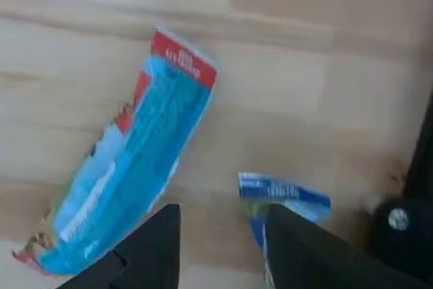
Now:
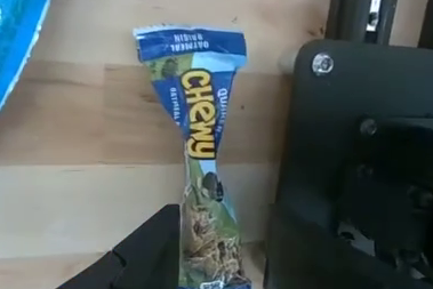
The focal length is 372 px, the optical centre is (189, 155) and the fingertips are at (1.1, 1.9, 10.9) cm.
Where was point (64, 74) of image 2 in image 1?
[180, 195]
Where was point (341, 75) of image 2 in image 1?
[415, 233]
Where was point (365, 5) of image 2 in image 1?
out of view
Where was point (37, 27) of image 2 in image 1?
[175, 162]
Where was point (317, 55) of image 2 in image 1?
[394, 211]
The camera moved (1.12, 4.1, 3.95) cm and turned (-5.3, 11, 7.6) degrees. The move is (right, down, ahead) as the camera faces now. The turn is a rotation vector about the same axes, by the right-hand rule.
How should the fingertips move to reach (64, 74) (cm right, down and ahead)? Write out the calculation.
Same point in image 1: (180, 195)
Lens distortion: small
Corrected for the turn = (180, 195) rotated by (5.3, -11, -7.6) degrees = (111, 167)
Disparity in y = 167 - 74 = 93 px
Pixels from centre = 167 - 155 = 12 px
Depth = (focal length * move down - pixels from centre * move ahead) / disparity = (372 * 4.1 - 12 * 3.95) / 93 = (1525.2 - 47.4) / 93 = 1477.8 / 93 = 15.9 cm
Right of the camera = (x - centre x) * depth / focal length = (64 - 189) * 15.9 / 372 = -5.3 cm
Down from the camera = (y - centre y) * depth / focal length = (74 - 155) * 15.9 / 372 = -3.5 cm
Offset = (right, down, depth) - fingertips = (-5.3, -3.5, 15.9) - (1.1, 1.9, 10.9) = (-6.4, -5.4, 5.0) cm
If I closed now, would that point be between the fingertips? no
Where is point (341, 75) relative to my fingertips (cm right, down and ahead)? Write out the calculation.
Same point in image 1: (415, 233)
Lens distortion: small
Corrected for the turn = (415, 233) rotated by (5.3, -11, -7.6) degrees = (330, 169)
Disparity in y = 169 - 75 = 94 px
Pixels from centre = 169 - 155 = 14 px
Depth = (focal length * move down - pixels from centre * move ahead) / disparity = (372 * 4.1 - 14 * 3.95) / 94 = (1525.2 - 55.3) / 94 = 1469.9 / 94 = 15.6 cm
Right of the camera = (x - centre x) * depth / focal length = (341 - 189) * 15.6 / 372 = 6.4 cm
Down from the camera = (y - centre y) * depth / focal length = (75 - 155) * 15.6 / 372 = -3.4 cm
Offset = (right, down, depth) - fingertips = (6.4, -3.4, 15.6) - (1.1, 1.9, 10.9) = (5.3, -5.3, 4.7) cm
If I closed now, would that point be between the fingertips? no
